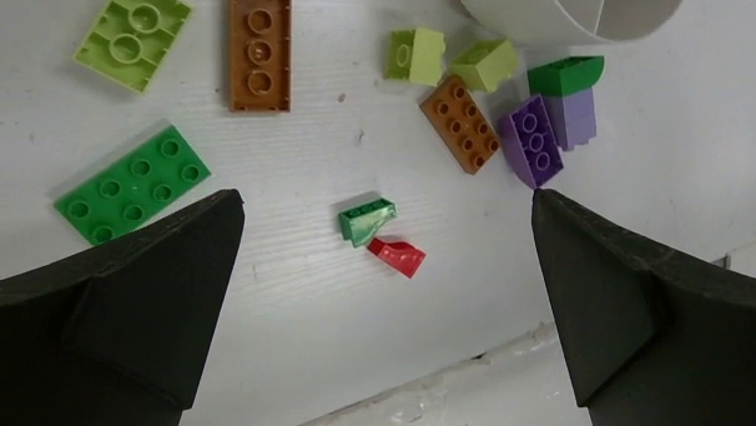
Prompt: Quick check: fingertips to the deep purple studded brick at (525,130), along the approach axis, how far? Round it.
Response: approximately 6 inches

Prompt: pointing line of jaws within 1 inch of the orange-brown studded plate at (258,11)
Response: no

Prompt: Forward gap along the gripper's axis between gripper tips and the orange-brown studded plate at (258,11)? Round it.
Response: approximately 5 inches

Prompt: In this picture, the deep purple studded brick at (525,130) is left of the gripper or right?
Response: right

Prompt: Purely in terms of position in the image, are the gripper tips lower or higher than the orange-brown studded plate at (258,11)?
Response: lower

